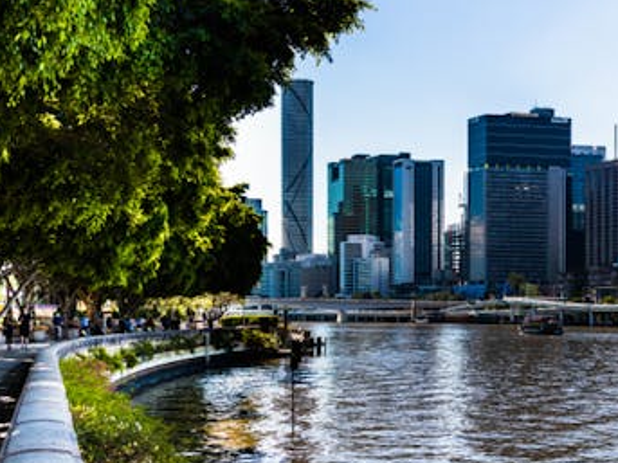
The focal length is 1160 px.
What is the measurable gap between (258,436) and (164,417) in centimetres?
621

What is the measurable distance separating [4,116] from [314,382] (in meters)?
34.7

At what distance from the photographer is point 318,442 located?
1199 inches

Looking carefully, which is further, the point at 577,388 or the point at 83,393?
the point at 577,388

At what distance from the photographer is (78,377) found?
26542 mm

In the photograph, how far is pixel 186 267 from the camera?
229 feet

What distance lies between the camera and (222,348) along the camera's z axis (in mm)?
72844

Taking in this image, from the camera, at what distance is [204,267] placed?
251 feet

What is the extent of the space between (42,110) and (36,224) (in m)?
16.2

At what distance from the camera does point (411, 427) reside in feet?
113

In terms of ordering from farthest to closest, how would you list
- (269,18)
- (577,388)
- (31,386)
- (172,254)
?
1. (172,254)
2. (577,388)
3. (269,18)
4. (31,386)

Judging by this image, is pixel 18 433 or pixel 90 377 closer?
pixel 18 433

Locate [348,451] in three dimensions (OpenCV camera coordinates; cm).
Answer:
(98, 546, 2879)

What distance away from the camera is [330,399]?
44.7m

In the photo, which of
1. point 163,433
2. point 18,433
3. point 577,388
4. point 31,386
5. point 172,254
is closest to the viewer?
point 18,433

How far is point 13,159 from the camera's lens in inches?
1262

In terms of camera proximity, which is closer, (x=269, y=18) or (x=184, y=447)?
(x=269, y=18)

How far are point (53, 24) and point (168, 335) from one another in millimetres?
52196

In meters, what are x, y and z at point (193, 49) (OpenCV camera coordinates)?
(-2.20, -3.46, 21.96)

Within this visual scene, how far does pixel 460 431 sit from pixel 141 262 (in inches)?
812

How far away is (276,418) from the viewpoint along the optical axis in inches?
1441

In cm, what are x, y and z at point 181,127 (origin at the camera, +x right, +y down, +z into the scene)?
(-282, -230, 2534)

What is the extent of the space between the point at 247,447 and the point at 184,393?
59.1 feet
